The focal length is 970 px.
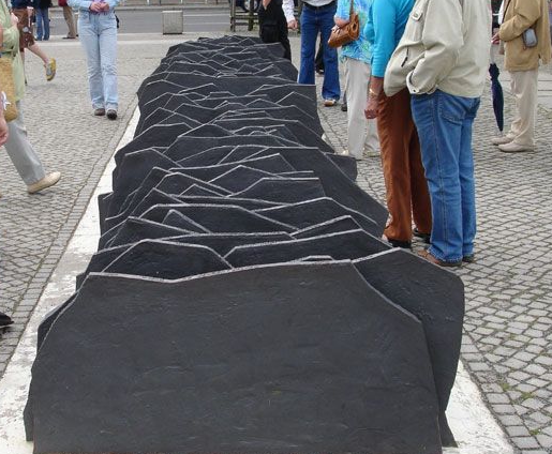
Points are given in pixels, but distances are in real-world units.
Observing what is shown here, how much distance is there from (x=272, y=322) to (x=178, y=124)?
2582 millimetres

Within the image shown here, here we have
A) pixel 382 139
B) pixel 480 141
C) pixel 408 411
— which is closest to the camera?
pixel 408 411

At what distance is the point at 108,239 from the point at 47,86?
1043 cm

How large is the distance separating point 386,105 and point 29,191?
322 centimetres

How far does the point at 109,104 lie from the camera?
11336mm

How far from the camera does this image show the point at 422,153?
5.66 metres

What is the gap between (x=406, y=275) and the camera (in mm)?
3664

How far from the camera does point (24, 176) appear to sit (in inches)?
302

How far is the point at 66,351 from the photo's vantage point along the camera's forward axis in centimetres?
345

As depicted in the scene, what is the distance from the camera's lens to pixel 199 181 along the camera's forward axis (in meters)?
4.60

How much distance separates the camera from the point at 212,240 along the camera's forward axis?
3809 mm

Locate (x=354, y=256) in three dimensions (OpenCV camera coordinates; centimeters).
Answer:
(31, 12, 384)

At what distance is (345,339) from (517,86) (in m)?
6.03

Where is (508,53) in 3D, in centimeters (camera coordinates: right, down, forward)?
(209, -156, 877)

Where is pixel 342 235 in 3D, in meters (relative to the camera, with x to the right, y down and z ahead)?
(0.26, 0.03, 3.83)

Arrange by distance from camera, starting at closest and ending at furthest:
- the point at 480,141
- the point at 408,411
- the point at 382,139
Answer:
the point at 408,411, the point at 382,139, the point at 480,141

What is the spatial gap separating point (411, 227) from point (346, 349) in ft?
9.00

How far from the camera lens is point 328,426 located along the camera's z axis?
11.6 feet

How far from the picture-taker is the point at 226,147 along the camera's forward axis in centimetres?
512

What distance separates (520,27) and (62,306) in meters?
6.13

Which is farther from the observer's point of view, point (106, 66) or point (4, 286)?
point (106, 66)

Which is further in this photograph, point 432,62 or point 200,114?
point 200,114

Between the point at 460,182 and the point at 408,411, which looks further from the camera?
the point at 460,182
